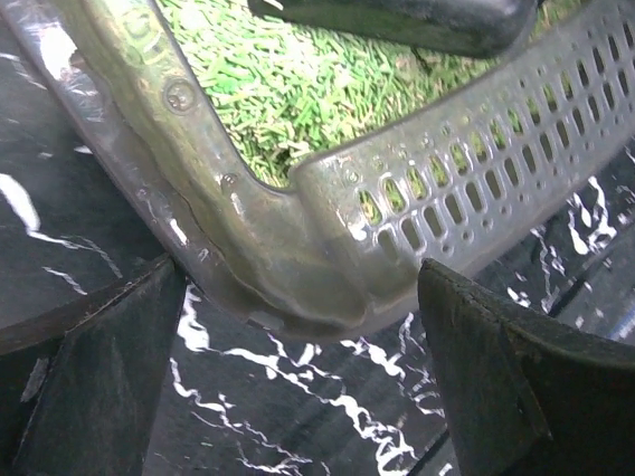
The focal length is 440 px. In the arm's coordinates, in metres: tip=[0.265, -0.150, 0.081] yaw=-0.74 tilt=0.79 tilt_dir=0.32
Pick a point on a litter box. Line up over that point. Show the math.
Litter box: pixel (322, 258)
Where the gripper would land: (297, 266)
Gap right in the picture ≈ 0.002 m
Gap up in the picture ≈ 0.006 m
Picture right, in the arm's axes = (cos(yaw), sin(yaw)) = (cos(-0.74), sin(-0.74)) = (0.738, -0.674)
Picture up, in the arm's axes = (-sin(yaw), cos(yaw)) = (0.674, 0.738)
Move = gap right · picture right + gap up · picture up = 0.002 · (0.738, -0.674) + 0.006 · (0.674, 0.738) = (0.006, 0.003) m
Target = tip + move = (0.265, -0.150) + (0.006, 0.003) = (0.271, -0.147) m
Length of the move = √(0.006² + 0.003²) = 0.007 m
Lined up before the move (within 0.02 m)? 0.007 < 0.02, so yes
